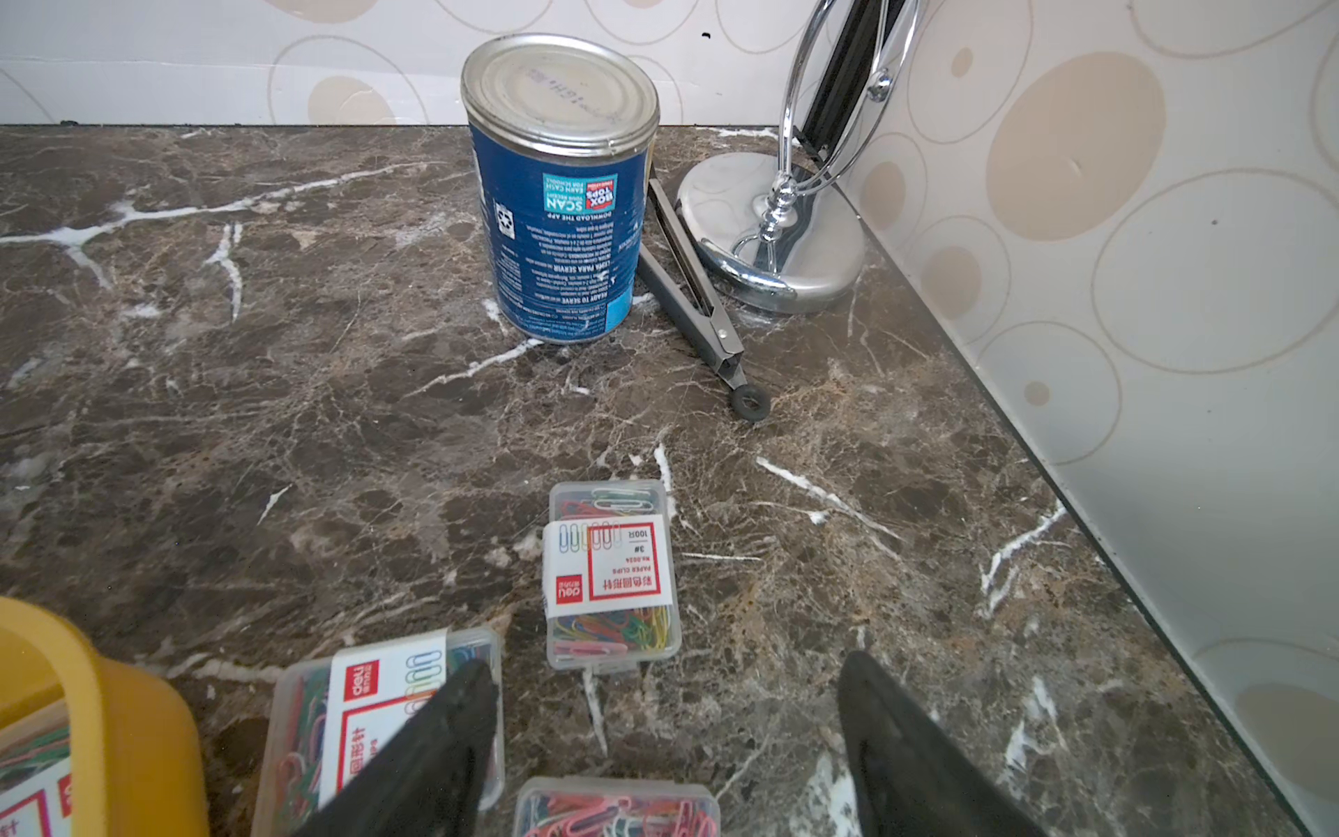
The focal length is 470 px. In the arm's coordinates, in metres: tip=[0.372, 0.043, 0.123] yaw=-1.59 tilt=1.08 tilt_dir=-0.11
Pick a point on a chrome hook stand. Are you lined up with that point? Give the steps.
Chrome hook stand: at (775, 231)
Spot straight below the gripper: (625, 723)
Gap right in the image ≈ 0.088 m
Gap up in the image ≈ 0.276 m
Image right, in the arm's axes = (cos(yaw), sin(yaw)) = (cos(-1.59), sin(-1.59)) = (-0.019, -1.000)
Image up, in the arm's axes = (-sin(yaw), cos(yaw)) = (1.000, -0.019)
Move = gap right * image right + gap up * image up = 0.088 * (-0.019, -1.000) + 0.276 * (1.000, -0.019) = (0.274, -0.093) m
Target = tip + move = (0.372, 0.043) + (0.274, -0.093) = (0.646, -0.050) m
Distance to move = sqrt(0.274^2 + (-0.093)^2) = 0.289 m
Lined up (within 0.02 m)? 0.289 >= 0.02, so no
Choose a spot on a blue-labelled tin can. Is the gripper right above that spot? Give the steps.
Blue-labelled tin can: at (561, 195)
Spot straight below the gripper: (625, 723)
Gap right in the image ≈ -0.045 m
Gap up in the image ≈ 0.171 m
Image right, in the arm's axes = (cos(yaw), sin(yaw)) = (cos(-1.59), sin(-1.59)) = (-0.019, -1.000)
Image up, in the arm's axes = (-sin(yaw), cos(yaw)) = (1.000, -0.019)
Move = gap right * image right + gap up * image up = -0.045 * (-0.019, -1.000) + 0.171 * (1.000, -0.019) = (0.172, 0.042) m
Target = tip + move = (0.372, 0.043) + (0.172, 0.042) = (0.544, 0.085) m
Distance to move = sqrt(0.172^2 + 0.042^2) = 0.177 m
Lined up (within 0.02 m)? 0.177 >= 0.02, so no
